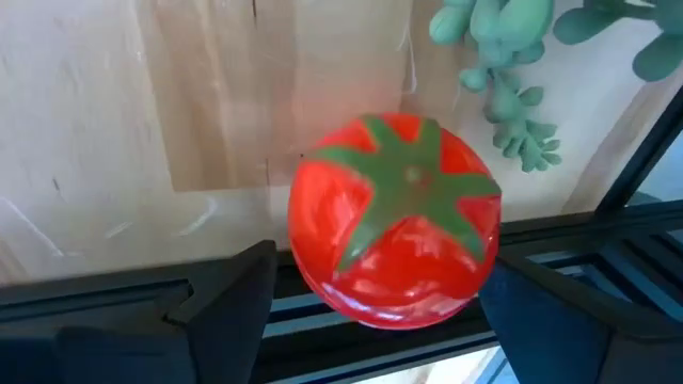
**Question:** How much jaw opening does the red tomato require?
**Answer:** 2.1 inches

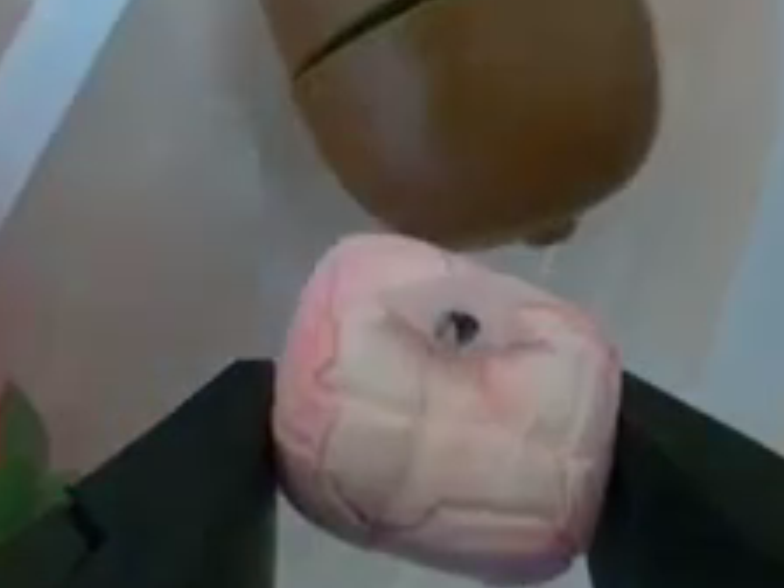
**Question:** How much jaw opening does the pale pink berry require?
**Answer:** 1.1 inches

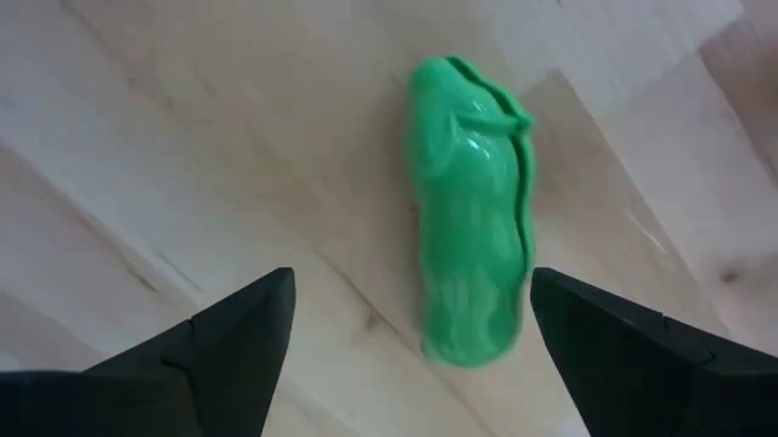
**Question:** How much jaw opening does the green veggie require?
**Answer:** 1.1 inches

